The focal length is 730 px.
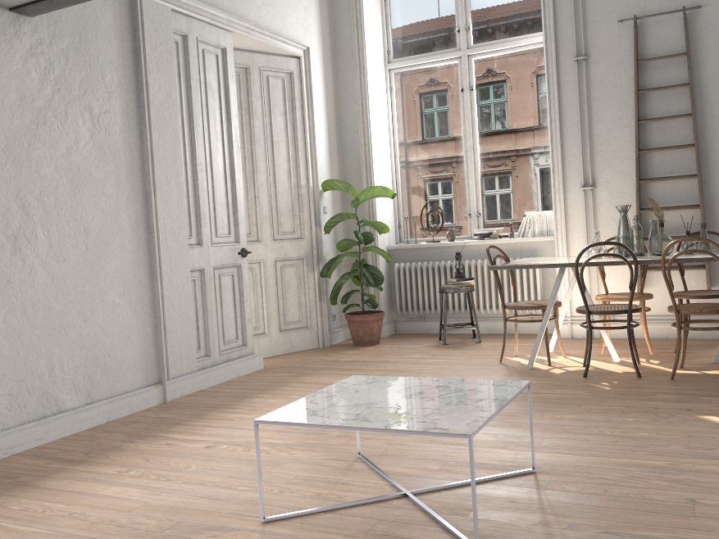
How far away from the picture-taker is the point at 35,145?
4160mm

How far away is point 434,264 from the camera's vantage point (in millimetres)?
7363

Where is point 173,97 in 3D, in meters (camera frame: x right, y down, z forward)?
(-1.36, -1.25, 5.26)

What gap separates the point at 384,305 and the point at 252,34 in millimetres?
3010

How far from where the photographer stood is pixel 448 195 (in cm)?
768

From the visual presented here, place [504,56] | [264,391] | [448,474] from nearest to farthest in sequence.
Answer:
[448,474] → [264,391] → [504,56]

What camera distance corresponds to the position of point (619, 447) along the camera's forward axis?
11.2 ft

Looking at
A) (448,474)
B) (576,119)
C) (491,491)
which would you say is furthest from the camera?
(576,119)

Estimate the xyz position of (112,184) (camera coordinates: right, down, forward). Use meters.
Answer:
(-1.60, -0.55, 4.69)

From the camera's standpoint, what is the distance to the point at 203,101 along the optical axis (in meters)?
5.64

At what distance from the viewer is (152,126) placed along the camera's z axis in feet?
16.6

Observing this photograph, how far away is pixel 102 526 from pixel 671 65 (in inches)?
224

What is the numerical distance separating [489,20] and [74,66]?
174 inches

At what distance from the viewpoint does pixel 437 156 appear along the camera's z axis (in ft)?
25.3

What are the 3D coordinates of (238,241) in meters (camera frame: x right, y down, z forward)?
(-0.99, -0.23, 5.97)

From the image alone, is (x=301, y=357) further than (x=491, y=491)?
Yes

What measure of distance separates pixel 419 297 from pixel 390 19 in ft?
9.93

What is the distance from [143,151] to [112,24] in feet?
2.77

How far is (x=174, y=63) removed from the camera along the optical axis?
528cm

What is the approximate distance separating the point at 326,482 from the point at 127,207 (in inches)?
99.6

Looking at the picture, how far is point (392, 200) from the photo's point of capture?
7.88 metres

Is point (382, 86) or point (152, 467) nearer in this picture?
point (152, 467)

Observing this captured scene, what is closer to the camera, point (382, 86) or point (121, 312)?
point (121, 312)
